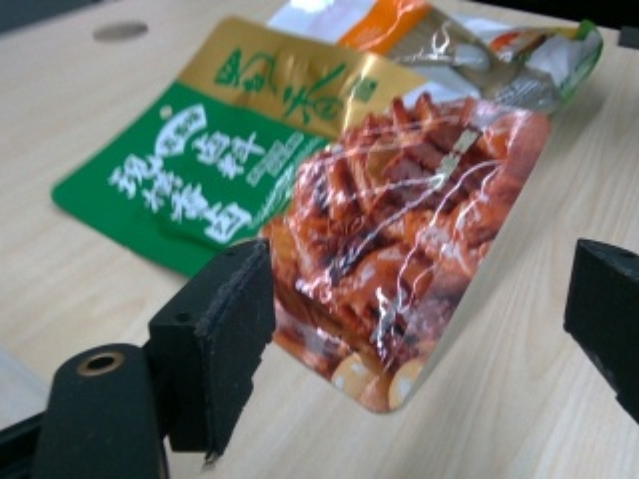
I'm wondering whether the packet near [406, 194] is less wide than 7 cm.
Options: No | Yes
No
